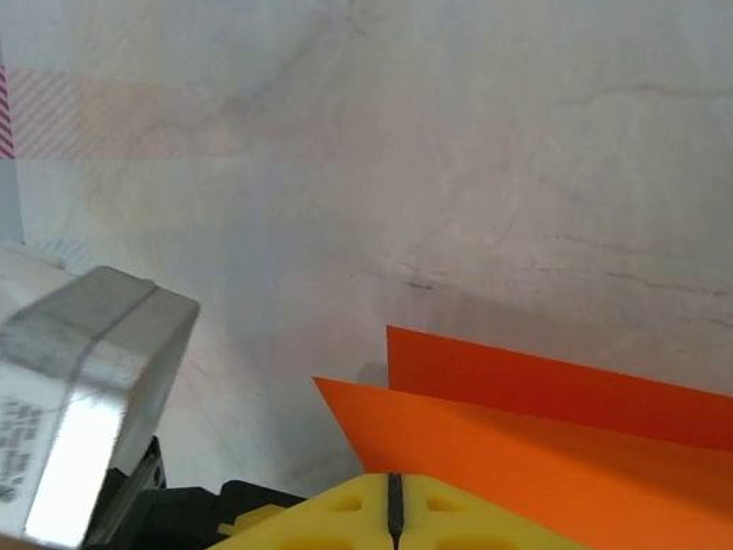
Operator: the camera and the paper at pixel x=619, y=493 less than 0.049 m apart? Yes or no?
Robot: No
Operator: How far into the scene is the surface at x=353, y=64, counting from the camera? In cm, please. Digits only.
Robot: 14.7
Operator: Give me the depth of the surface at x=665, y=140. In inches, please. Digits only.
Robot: 3.5
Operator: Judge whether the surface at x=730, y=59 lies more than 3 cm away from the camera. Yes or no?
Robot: Yes
